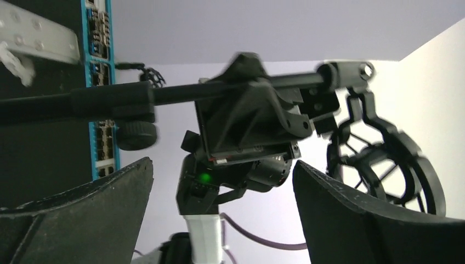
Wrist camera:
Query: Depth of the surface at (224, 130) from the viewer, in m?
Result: 0.170 metres.
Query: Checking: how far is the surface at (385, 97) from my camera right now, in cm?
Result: The depth is 104.3 centimetres.
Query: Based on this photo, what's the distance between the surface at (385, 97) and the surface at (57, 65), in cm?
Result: My estimate is 117.3 centimetres.
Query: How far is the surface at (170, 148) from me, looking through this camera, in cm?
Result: About 94.2 centimetres.
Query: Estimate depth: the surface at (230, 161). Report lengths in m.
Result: I'd say 0.201 metres.
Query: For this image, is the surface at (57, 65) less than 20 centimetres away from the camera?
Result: No.
